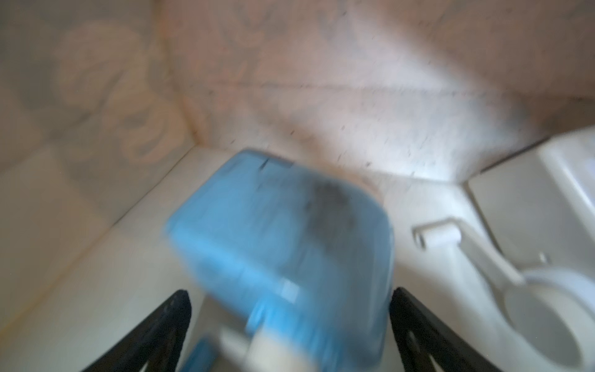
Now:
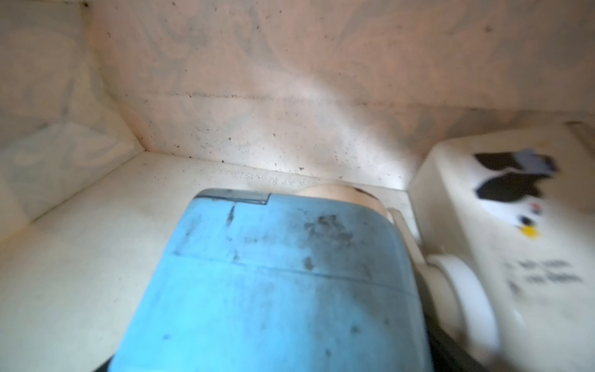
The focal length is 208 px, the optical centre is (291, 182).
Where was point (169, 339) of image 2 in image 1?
moved
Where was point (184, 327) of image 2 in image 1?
moved
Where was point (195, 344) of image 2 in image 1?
moved
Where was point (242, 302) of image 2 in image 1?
moved
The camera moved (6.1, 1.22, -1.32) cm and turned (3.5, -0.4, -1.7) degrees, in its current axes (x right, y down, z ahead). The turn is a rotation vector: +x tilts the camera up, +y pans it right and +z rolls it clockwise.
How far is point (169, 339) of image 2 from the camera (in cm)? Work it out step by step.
Same point in image 1: it moved, so can't triangulate
Depth ≈ 5.1 cm
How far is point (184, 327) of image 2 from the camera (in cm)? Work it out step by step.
Same point in image 1: it moved, so can't triangulate
Depth ≈ 5.2 cm
